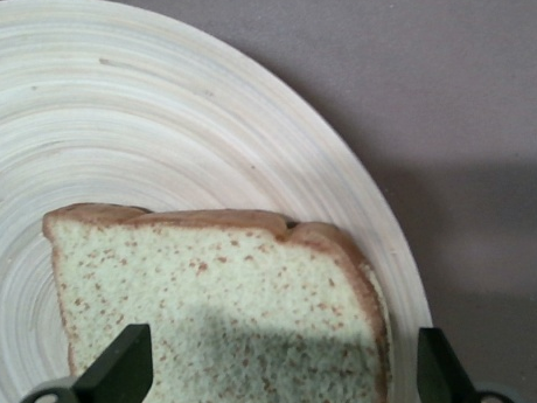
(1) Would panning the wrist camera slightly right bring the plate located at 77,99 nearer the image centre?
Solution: no
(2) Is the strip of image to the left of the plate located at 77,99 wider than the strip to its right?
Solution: no
